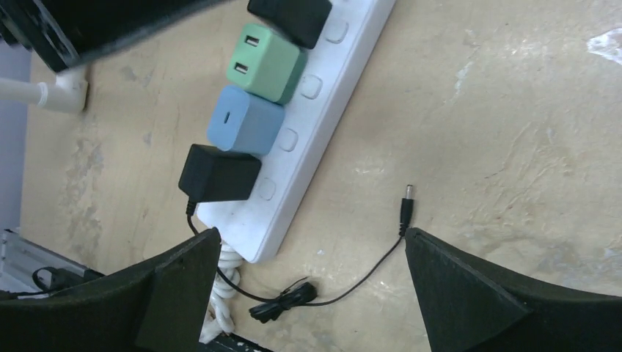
**In the camera image, if the gripper moves a little to the left, is it moving toward or away from the power strip?**
toward

**From the camera's perspective, if the gripper moves sideways to knock the power strip aside, is the gripper side closest to the power strip its right or left?**
left

